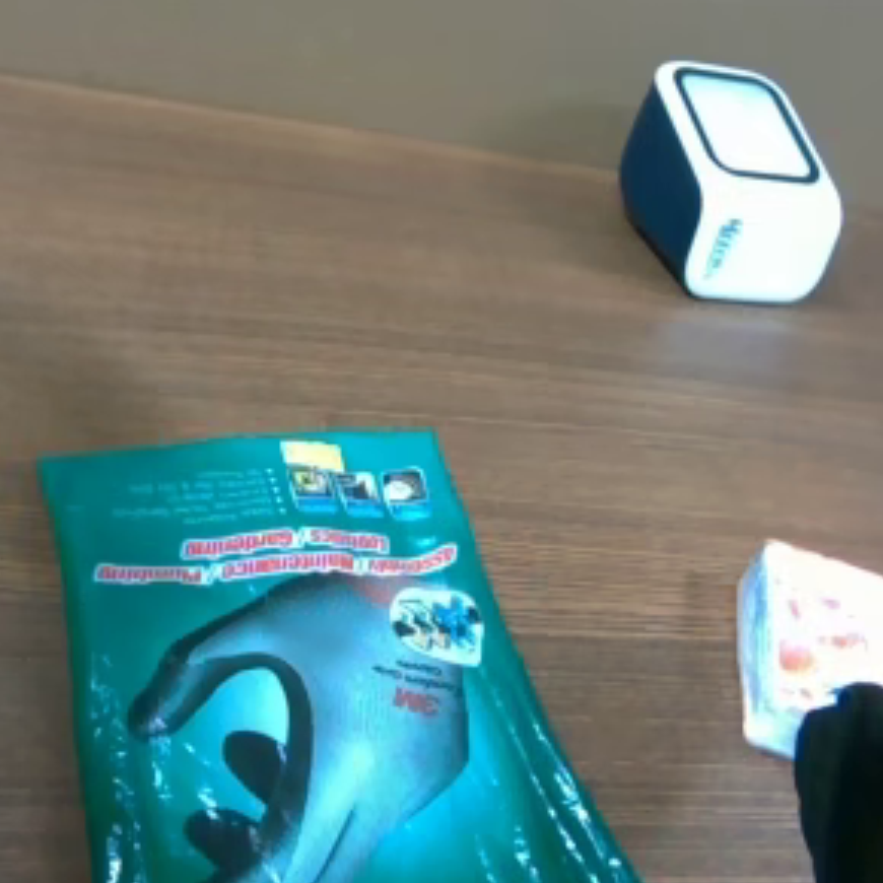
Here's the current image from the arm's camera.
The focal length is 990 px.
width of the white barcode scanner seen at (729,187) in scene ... 12 cm
